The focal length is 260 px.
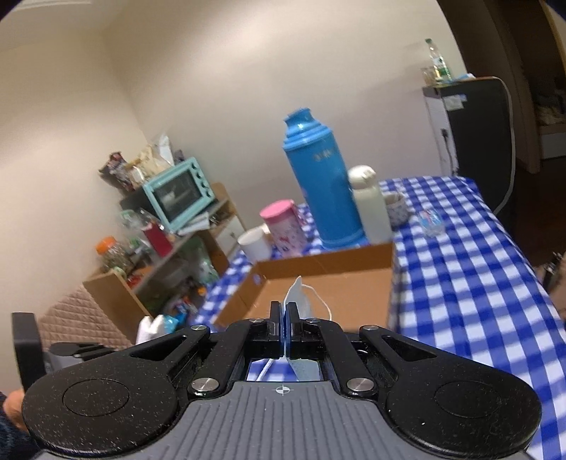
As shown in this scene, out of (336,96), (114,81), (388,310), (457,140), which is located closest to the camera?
(388,310)

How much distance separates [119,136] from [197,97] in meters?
0.560

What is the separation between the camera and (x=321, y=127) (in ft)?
1.820

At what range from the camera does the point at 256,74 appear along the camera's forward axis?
1.139 meters

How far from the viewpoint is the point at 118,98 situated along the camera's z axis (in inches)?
51.60

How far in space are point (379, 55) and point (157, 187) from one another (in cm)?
124.3

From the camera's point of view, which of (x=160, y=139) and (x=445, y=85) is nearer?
(x=445, y=85)

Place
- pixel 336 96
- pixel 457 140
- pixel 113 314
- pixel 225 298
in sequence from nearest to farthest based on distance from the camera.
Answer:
pixel 225 298 < pixel 457 140 < pixel 113 314 < pixel 336 96

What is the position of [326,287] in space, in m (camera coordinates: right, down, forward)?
(0.095, 0.091, 0.558)

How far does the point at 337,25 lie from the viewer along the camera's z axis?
894mm

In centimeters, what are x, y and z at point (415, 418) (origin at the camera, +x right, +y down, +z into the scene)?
(2.8, 3.6, 4.1)

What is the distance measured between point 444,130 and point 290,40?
2.691 feet

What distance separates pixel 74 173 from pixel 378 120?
1.575m

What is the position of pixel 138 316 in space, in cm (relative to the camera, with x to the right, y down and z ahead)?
(-57.3, 28.5, 92.1)

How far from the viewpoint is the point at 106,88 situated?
1.222 meters

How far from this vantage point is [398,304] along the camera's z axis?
1.394ft

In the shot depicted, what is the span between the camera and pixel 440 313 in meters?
0.369

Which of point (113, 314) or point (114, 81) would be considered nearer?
point (113, 314)

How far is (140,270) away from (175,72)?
1142mm

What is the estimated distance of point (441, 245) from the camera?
50.5cm

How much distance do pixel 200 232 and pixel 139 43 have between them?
1.340 metres

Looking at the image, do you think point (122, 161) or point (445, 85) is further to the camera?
point (122, 161)

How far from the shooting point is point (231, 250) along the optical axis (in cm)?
150.1
